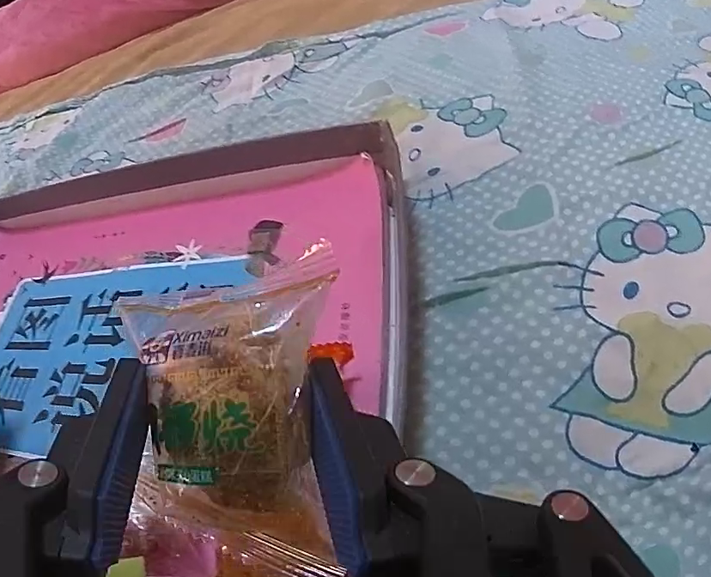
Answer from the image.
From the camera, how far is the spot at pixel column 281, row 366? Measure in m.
0.104
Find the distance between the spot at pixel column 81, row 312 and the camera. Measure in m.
0.251
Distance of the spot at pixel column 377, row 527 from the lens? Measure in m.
0.076
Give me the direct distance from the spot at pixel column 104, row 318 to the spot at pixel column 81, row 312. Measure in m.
0.019
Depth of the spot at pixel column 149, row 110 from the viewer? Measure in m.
0.386
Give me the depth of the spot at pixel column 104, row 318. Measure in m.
0.245
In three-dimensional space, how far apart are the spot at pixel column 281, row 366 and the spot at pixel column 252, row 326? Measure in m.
0.010
